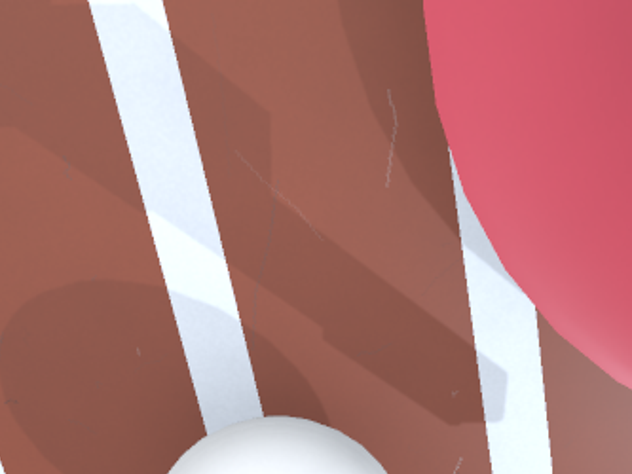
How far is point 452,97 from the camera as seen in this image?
0.106m

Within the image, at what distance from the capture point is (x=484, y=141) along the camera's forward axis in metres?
0.108

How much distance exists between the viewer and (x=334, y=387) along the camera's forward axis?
0.133 m

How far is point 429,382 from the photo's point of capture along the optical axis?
13.4 cm

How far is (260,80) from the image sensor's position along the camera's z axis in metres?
0.119

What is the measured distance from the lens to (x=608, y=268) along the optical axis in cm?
11.6

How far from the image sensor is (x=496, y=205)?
0.110 metres

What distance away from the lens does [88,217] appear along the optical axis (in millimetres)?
124

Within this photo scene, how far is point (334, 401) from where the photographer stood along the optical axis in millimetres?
134
